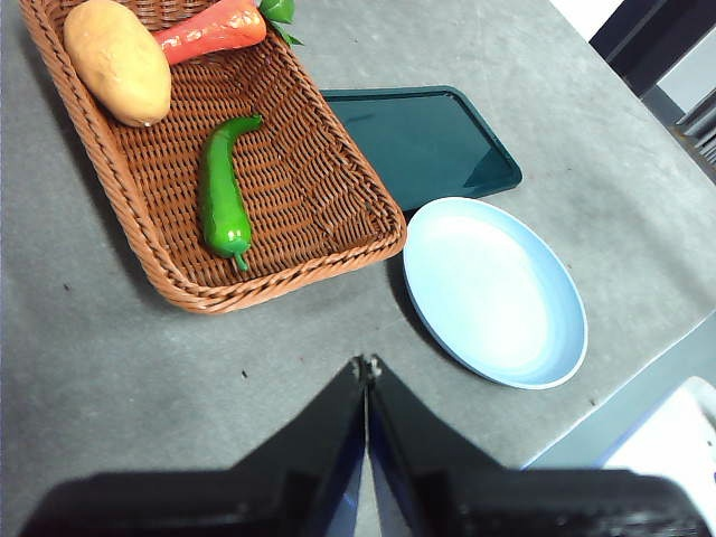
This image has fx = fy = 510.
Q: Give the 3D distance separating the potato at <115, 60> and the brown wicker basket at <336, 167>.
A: approximately 172 millimeters
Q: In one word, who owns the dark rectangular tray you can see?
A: Unknown
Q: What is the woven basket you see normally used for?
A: Holding or carrying things
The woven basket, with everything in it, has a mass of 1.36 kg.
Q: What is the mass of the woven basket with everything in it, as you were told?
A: 1.36 kg
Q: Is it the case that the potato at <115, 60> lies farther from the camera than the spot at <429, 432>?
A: yep
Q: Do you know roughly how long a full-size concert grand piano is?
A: About 2.7 metres
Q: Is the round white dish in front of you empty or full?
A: Empty
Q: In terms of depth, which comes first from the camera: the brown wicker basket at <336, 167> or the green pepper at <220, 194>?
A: the green pepper
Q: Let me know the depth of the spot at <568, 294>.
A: approximately 516 millimeters
